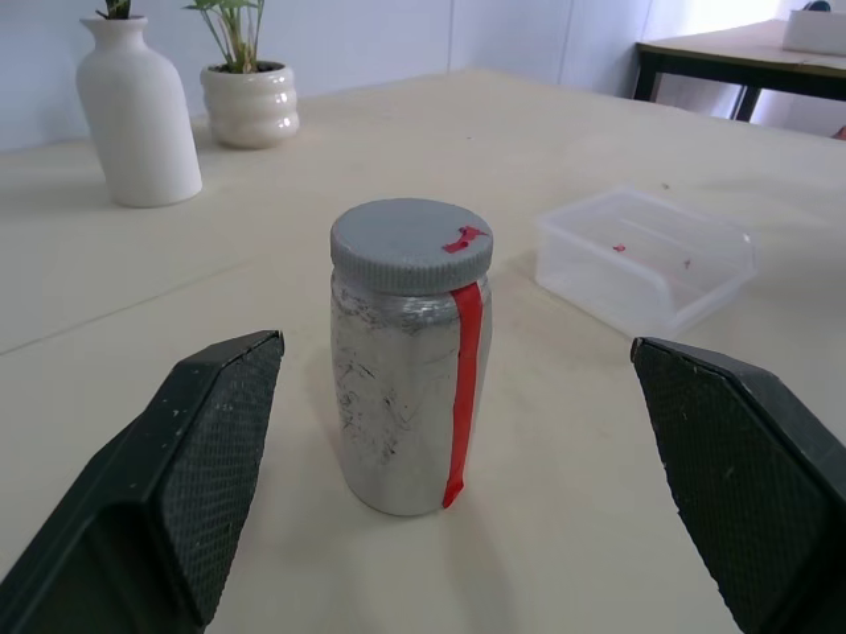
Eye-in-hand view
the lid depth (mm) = 149
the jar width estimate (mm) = 50
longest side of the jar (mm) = 114
